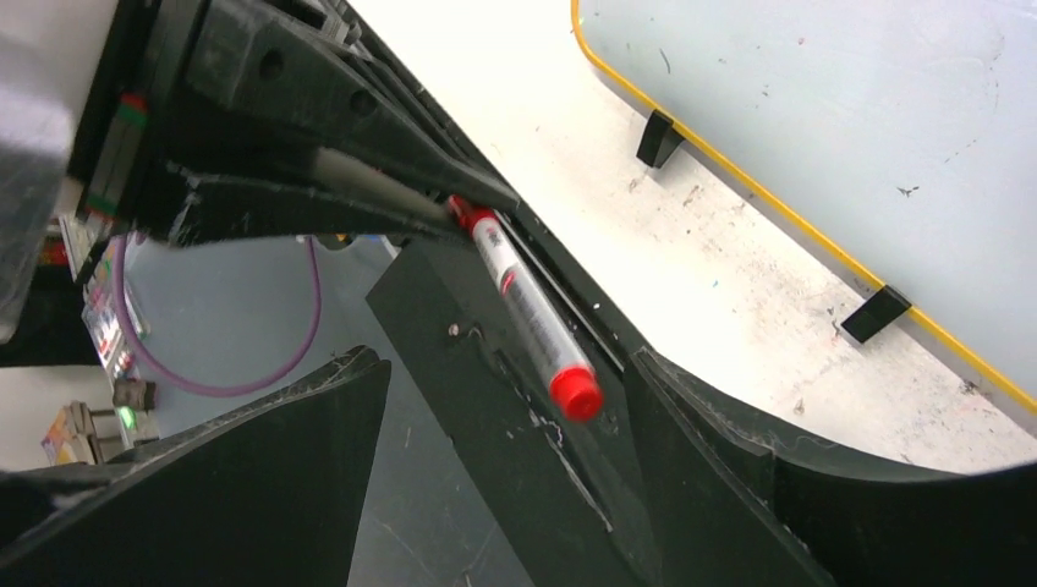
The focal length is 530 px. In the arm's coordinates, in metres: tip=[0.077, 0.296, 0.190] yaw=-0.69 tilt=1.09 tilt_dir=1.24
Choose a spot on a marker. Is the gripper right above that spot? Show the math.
Marker: pixel (559, 360)
Going straight down, the gripper lands at: (693, 354)
Offset right in the picture ≈ 0.026 m (measured in the arm's xy plane; from this camera angle, the point appears left of the landing spot)
Offset up in the picture ≈ 0.000 m
Picture right, in the arm's axes = (cos(yaw), sin(yaw)) = (cos(-0.69), sin(-0.69)) = (0.771, -0.637)
Picture up, in the arm's axes = (-sin(yaw), cos(yaw)) = (0.637, 0.771)
Move = offset right · picture right + offset up · picture up = 0.026 · (0.771, -0.637) + 0.000 · (0.637, 0.771) = (0.020, -0.017) m
Goal = tip + move = (0.077, 0.296) + (0.020, -0.017) = (0.097, 0.279) m
Distance to move = √(0.020² + (-0.017)²) = 0.026 m
Lined up (within 0.02 m)? 0.026 ≥ 0.02, so no
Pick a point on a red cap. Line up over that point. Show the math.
Red cap: pixel (577, 396)
Going straight down, the gripper lands at: (693, 354)
Offset right in the picture ≈ 0.033 m (measured in the arm's xy plane; from this camera angle, the point appears left of the landing spot)
Offset up in the picture ≈ -0.007 m
Picture right, in the arm's axes = (cos(yaw), sin(yaw)) = (cos(-0.69), sin(-0.69)) = (0.771, -0.637)
Picture up, in the arm's axes = (-sin(yaw), cos(yaw)) = (0.637, 0.771)
Move = offset right · picture right + offset up · picture up = 0.033 · (0.771, -0.637) + (-0.007) · (0.637, 0.771) = (0.021, -0.026) m
Goal = tip + move = (0.077, 0.296) + (0.021, -0.026) = (0.098, 0.270) m
Distance to move = √(0.021² + (-0.026)²) = 0.033 m
Lined up to begin with (within 0.02 m)? 0.033 ≥ 0.02, so no
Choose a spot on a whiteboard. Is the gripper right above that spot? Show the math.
Whiteboard: pixel (862, 100)
Going straight down, the gripper lands at: (693, 354)
Offset right in the picture ≈ 0.089 m
Offset up in the picture ≈ 0.096 m
Picture right, in the arm's axes = (cos(yaw), sin(yaw)) = (cos(-0.69), sin(-0.69)) = (0.771, -0.637)
Picture up, in the arm's axes = (-sin(yaw), cos(yaw)) = (0.637, 0.771)
Move = offset right · picture right + offset up · picture up = 0.089 · (0.771, -0.637) + 0.096 · (0.637, 0.771) = (0.130, 0.017) m
Goal = tip + move = (0.077, 0.296) + (0.130, 0.017) = (0.207, 0.313) m
Distance to move = √(0.130² + 0.017²) = 0.131 m
Lined up (within 0.02 m)? 0.131 ≥ 0.02, so no
